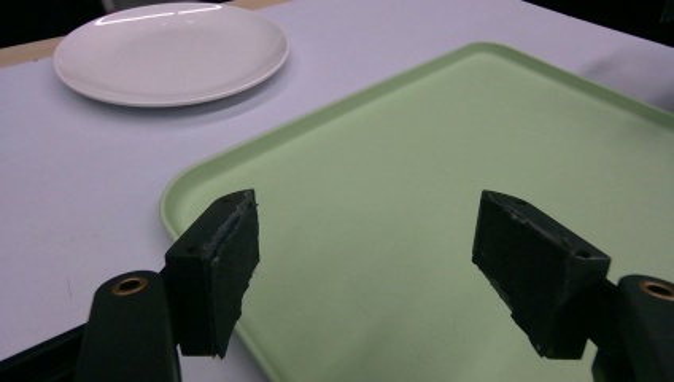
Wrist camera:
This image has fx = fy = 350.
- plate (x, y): (x=170, y=51)
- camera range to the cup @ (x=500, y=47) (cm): not in the image
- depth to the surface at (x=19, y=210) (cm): 21.1
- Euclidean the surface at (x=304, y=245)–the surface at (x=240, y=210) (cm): 12.0
